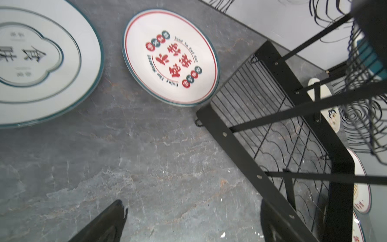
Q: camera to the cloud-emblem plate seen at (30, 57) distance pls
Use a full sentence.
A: The cloud-emblem plate seen at (30, 57) sits 0.202 m from the camera.
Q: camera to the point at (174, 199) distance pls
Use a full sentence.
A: The point at (174, 199) sits 0.241 m from the camera.
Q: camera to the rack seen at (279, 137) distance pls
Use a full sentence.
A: The rack seen at (279, 137) sits 0.367 m from the camera.
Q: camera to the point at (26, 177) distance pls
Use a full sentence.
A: The point at (26, 177) sits 0.174 m from the camera.
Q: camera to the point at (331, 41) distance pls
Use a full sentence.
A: The point at (331, 41) sits 0.571 m from the camera.
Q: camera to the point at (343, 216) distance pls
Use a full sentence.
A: The point at (343, 216) sits 0.343 m from the camera.
